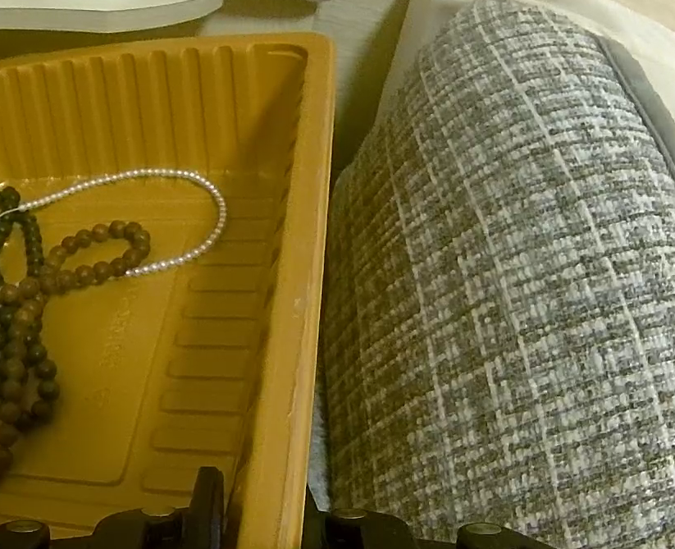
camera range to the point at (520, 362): 0.178 metres
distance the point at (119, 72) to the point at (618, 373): 0.248 metres
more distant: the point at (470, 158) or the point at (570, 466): the point at (470, 158)
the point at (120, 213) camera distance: 0.280 metres
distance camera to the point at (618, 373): 0.162 metres
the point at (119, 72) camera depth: 0.272 metres
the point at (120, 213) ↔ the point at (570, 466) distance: 0.224 metres
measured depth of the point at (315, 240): 0.152 metres
